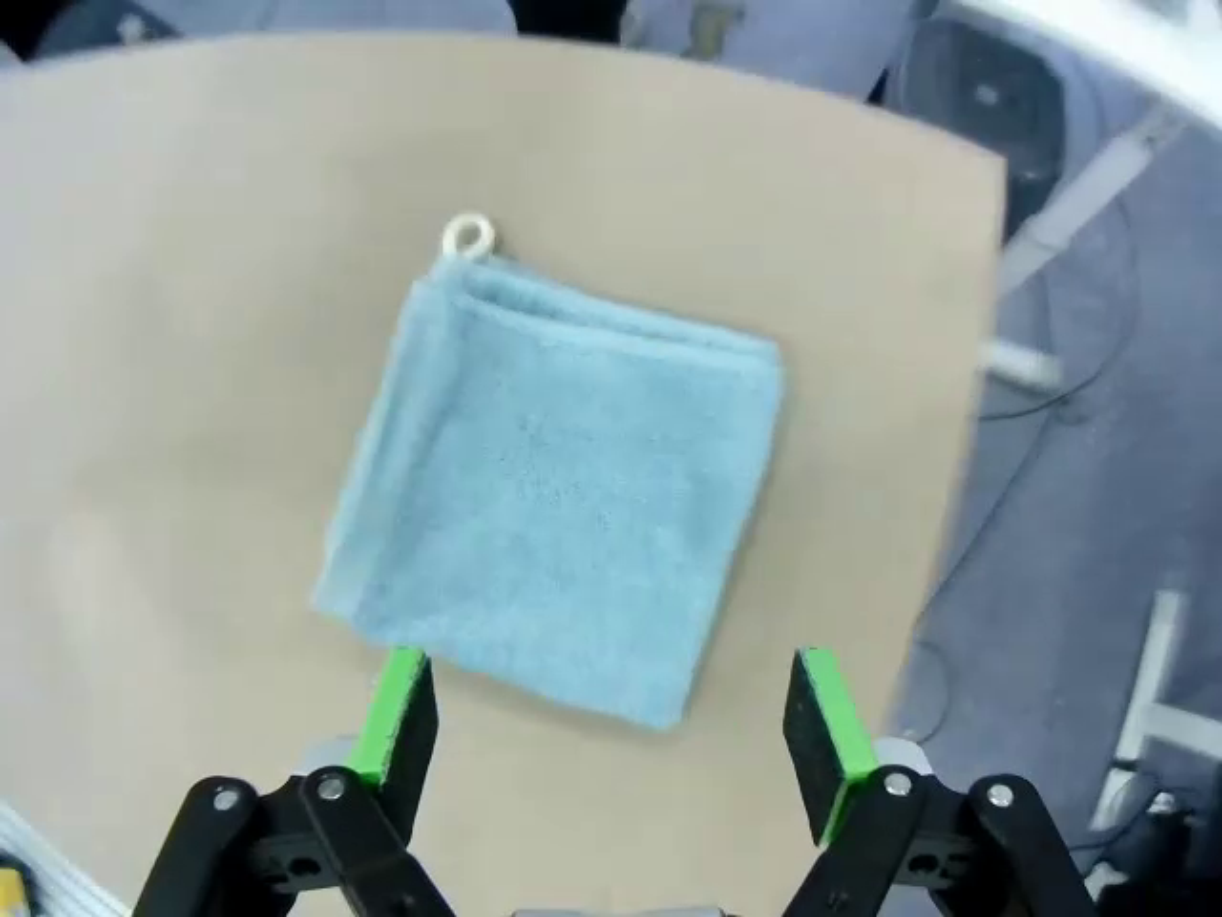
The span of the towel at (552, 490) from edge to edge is 16 cm.
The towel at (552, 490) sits 29 cm from the camera.
